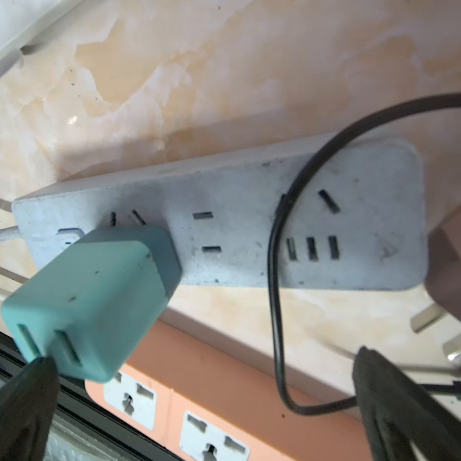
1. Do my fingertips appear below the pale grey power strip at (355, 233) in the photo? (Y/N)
Y.
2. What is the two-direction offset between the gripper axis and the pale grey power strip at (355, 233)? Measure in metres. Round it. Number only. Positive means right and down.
0.04, -0.04
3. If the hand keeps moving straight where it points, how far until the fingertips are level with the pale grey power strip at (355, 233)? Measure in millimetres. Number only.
16
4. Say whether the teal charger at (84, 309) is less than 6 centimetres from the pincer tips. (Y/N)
Y.
